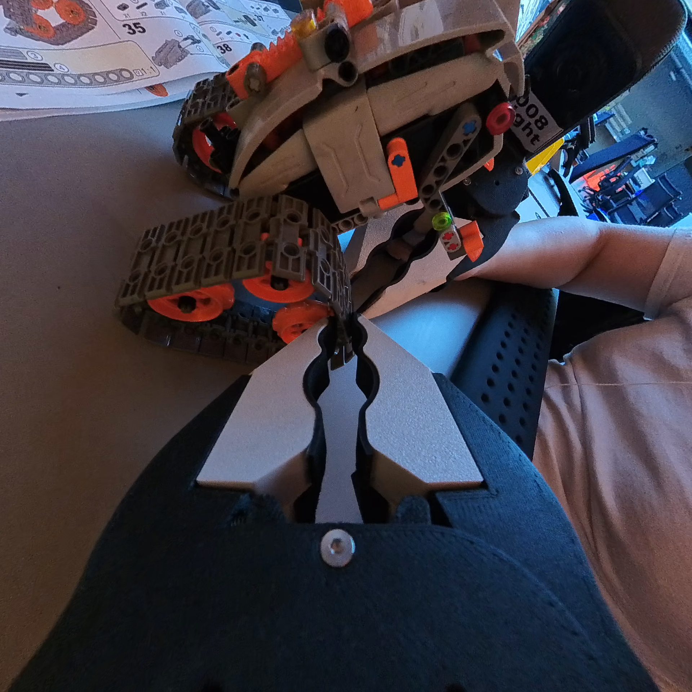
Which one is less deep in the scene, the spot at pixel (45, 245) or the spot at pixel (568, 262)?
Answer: spot at pixel (45, 245)
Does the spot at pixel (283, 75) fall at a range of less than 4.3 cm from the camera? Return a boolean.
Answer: False
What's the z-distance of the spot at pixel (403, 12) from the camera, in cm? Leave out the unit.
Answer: 8.5
